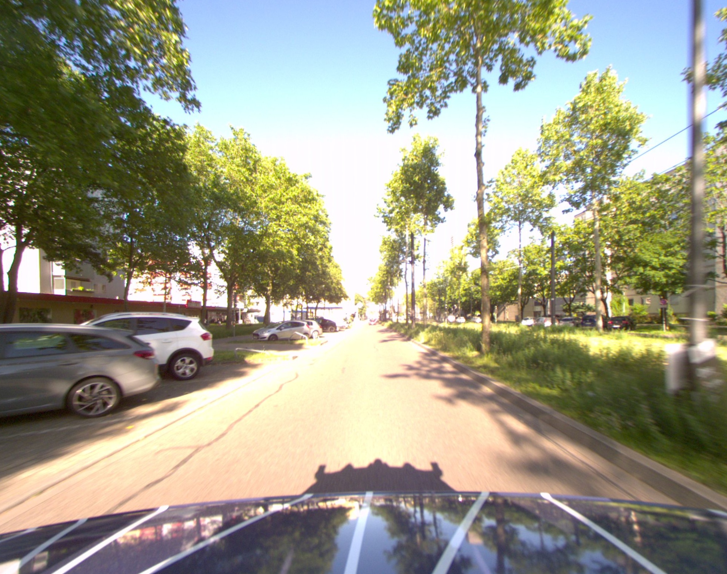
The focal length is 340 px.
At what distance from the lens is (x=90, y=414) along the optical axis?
5.25 m

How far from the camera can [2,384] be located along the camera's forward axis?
4686mm

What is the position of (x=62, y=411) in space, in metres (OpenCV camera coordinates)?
(-4.50, 1.86, 5.06)

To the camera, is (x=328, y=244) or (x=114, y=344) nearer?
(x=114, y=344)

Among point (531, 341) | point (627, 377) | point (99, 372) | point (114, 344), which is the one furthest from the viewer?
point (531, 341)

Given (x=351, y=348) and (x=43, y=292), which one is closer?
(x=351, y=348)

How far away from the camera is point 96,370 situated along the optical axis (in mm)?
5408

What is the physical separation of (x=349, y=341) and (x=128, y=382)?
59.6 feet

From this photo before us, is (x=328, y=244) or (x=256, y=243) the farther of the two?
(x=328, y=244)

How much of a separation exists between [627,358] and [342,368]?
300 inches

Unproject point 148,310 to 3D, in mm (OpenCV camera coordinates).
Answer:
(-29437, 3281, 47506)

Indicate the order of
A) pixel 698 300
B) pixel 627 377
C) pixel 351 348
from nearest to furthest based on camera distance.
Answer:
1. pixel 698 300
2. pixel 627 377
3. pixel 351 348

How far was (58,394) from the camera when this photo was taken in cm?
502

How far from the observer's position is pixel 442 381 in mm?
8351

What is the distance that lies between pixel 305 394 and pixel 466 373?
4163 millimetres

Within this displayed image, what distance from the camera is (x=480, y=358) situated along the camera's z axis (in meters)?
10.1

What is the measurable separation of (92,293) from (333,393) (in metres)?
43.5

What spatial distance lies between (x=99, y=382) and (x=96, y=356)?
0.44 meters

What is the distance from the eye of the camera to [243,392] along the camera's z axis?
26.4ft

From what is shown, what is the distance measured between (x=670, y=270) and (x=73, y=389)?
3735 cm

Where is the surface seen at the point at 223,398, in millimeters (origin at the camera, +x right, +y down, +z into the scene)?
(-3047, 2442, 7334)

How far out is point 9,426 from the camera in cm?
469

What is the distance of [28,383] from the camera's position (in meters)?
4.85
